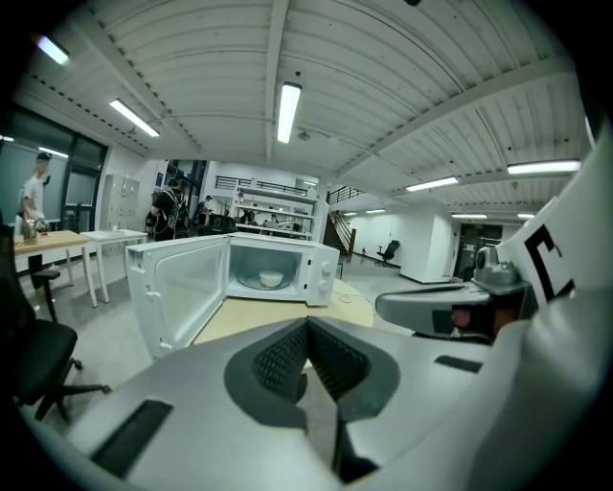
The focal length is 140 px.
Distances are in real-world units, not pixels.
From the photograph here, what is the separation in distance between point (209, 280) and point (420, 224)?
5542 millimetres

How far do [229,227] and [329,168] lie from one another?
3355 millimetres

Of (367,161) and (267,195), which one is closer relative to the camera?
(367,161)

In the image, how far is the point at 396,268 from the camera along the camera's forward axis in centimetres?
480.7

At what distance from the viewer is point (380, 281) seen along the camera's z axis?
390.7cm

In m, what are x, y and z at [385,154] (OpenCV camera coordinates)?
(1.653, -1.854, 2.494)

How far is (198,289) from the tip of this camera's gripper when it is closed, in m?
0.38

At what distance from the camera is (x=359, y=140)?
7.554 feet

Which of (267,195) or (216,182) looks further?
(216,182)

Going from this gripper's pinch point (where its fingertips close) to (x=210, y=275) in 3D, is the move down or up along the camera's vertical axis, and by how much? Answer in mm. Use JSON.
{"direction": "down", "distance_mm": 44}

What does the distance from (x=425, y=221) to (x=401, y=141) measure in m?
3.29

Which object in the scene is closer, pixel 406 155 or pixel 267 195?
pixel 406 155

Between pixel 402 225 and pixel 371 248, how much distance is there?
5.364 feet

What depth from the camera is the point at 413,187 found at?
2675 mm

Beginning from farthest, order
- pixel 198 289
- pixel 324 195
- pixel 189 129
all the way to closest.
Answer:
1. pixel 324 195
2. pixel 189 129
3. pixel 198 289

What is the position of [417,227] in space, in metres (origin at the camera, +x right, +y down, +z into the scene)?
(3.767, -0.567, 4.176)

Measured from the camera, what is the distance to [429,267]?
3801 millimetres

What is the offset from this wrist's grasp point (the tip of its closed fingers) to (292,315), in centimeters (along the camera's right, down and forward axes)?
(-5.6, 21.2, 40.3)

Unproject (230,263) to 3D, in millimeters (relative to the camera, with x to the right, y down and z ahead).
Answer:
(-306, 76, 551)

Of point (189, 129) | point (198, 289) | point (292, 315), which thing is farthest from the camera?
point (189, 129)

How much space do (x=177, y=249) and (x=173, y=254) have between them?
0.047ft

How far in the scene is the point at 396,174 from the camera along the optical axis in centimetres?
315.0

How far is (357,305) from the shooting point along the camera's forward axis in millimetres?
668

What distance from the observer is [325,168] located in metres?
3.76

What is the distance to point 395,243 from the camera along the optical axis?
490.9 cm

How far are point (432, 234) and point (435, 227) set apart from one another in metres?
0.24

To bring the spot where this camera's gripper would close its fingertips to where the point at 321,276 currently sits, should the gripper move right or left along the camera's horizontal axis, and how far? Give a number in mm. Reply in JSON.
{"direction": "right", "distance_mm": 56}
